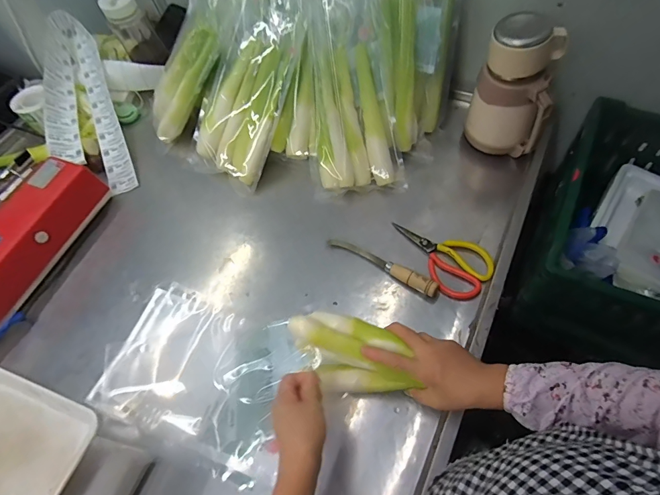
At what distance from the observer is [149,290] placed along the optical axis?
0.684m

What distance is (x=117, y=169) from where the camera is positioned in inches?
32.84

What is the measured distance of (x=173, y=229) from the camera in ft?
2.459

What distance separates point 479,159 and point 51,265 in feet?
2.681

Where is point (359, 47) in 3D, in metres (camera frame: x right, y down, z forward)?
(0.057, -0.359, 0.707)

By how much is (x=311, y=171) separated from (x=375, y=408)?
44.5 centimetres

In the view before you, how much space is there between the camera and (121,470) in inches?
19.01

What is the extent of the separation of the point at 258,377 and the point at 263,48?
59.2 cm

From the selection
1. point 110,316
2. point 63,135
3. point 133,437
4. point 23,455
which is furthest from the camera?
point 63,135

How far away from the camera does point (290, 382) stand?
45.5 cm

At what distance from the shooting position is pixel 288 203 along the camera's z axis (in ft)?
2.397

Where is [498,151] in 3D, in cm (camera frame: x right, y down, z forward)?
(32.7, -18.4, 71.4)

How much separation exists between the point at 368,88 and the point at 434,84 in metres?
0.124

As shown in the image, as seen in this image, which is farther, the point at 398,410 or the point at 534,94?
the point at 534,94

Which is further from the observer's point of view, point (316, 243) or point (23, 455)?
point (316, 243)

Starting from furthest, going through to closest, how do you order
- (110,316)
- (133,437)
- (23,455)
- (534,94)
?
(110,316), (534,94), (133,437), (23,455)

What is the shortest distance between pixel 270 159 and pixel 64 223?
38.2cm

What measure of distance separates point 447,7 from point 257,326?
62.7 cm

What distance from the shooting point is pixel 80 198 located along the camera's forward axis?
74.0cm

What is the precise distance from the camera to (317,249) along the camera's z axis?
667 millimetres

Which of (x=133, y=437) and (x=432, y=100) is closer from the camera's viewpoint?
(x=133, y=437)

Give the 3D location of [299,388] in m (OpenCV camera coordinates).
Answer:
(-0.036, 0.171, 0.450)

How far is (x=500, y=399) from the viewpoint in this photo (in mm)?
404
